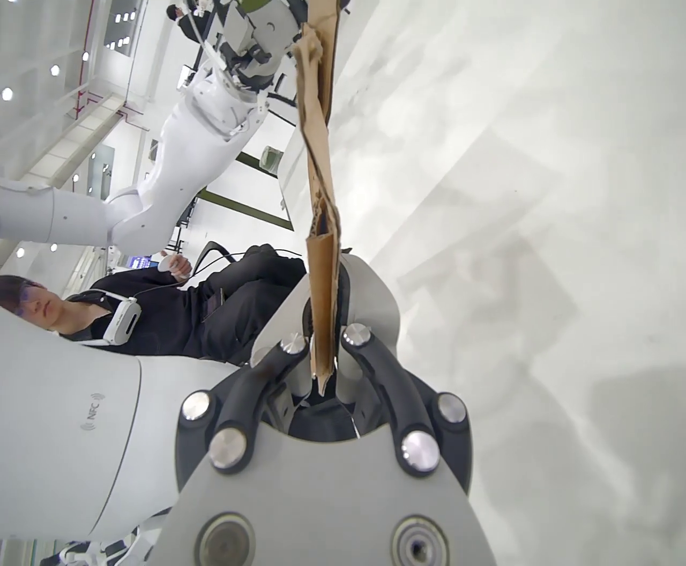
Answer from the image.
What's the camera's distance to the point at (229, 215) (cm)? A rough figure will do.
359 cm
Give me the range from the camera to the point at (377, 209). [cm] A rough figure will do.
30 cm
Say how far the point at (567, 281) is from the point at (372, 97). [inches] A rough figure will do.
13 in
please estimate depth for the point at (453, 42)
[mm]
242 mm
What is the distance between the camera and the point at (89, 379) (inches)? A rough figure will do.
11 in
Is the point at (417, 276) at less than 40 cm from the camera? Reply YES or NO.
YES
